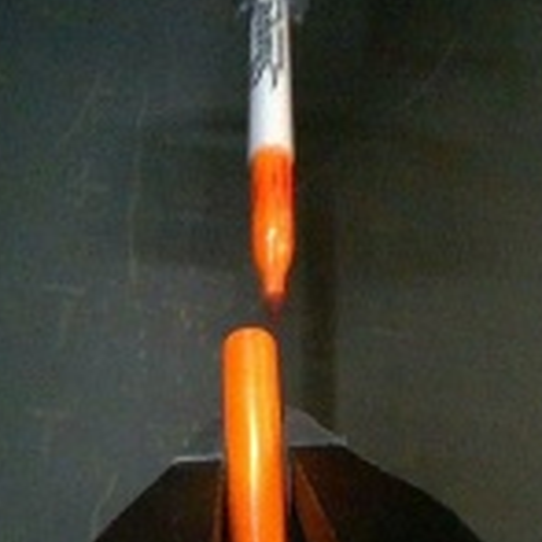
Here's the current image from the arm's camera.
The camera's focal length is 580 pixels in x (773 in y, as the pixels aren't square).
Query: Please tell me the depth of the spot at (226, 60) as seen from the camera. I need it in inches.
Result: It's about 11.5 in away.
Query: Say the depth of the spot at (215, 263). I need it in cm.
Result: 25.6 cm or so.
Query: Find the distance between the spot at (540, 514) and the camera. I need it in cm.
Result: Close to 23.4 cm.
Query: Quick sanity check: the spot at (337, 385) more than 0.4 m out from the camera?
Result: no
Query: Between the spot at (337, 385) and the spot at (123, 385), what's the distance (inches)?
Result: I'd say 3.5 in.
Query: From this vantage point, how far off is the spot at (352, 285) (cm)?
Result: Roughly 26.0 cm.
